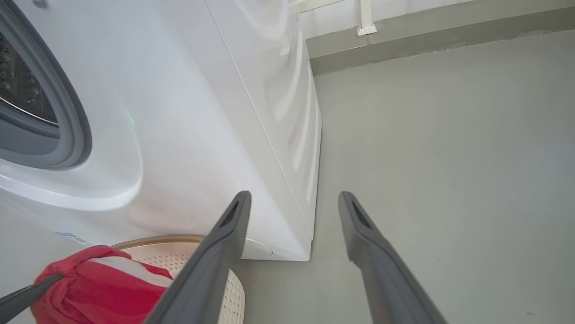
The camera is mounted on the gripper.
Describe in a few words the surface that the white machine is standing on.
A smooth grey floor

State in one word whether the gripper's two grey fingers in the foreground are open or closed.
Open

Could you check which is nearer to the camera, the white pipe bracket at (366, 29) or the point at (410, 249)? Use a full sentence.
In this photo, of the white pipe bracket at (366, 29) and the point at (410, 249), the one closer to the camera is the point at (410, 249).

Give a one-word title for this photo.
Laundry

